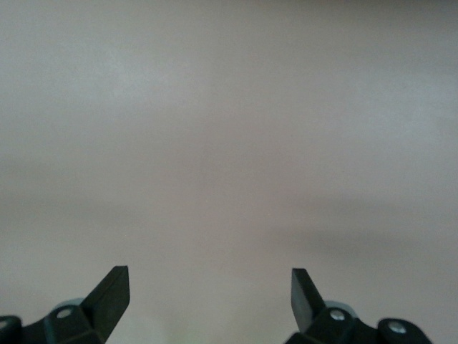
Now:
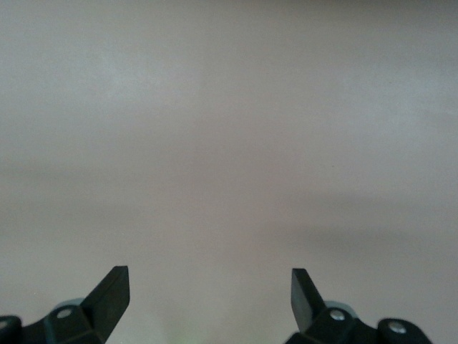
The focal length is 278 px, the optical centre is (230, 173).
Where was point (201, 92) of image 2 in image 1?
[210, 92]
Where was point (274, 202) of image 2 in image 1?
[281, 206]
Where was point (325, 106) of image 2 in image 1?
[336, 109]
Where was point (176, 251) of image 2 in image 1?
[180, 254]
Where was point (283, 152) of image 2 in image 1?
[292, 155]
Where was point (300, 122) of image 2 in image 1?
[311, 126]
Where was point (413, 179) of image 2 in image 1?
[425, 186]
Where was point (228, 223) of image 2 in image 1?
[234, 227]
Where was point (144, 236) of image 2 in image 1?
[147, 237]
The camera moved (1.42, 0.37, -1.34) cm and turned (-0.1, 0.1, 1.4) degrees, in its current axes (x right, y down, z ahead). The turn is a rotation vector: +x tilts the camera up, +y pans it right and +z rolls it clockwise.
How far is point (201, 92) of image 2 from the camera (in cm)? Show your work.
In image 1: (210, 92)
Lens distortion: small
With the camera's turn undone = (210, 92) rotated by (0.1, -0.1, -1.4) degrees = (208, 92)
Parallax in x = 208 - 201 = 7 px, too small to triangulate
Depth ≈ 56.4 cm
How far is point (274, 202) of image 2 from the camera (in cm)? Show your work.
In image 1: (281, 206)
Lens distortion: small
With the camera's turn undone = (281, 206) rotated by (0.1, -0.1, -1.4) degrees = (281, 204)
Parallax in x = 281 - 274 = 7 px, too small to triangulate
Depth ≈ 59.7 cm
